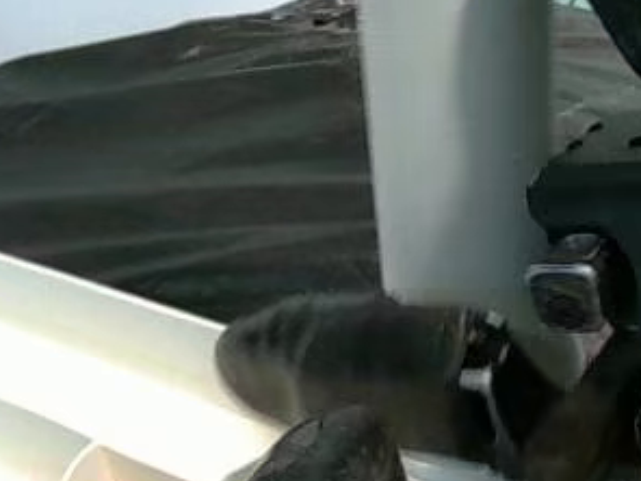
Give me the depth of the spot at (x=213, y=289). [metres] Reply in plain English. The camera is separated from the spot at (x=213, y=289) by 0.291 metres.
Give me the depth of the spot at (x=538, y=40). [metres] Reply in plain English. The camera is separated from the spot at (x=538, y=40) by 0.131 metres.
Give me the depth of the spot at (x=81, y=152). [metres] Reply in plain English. The camera is separated from the spot at (x=81, y=152) by 0.433 metres.
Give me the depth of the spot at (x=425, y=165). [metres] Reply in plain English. The camera is separated from the spot at (x=425, y=165) by 0.137 metres.
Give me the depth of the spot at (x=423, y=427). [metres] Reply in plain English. The camera is separated from the spot at (x=423, y=427) by 0.138 metres.
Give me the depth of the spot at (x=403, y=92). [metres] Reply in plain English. The camera is separated from the spot at (x=403, y=92) by 0.135 metres.
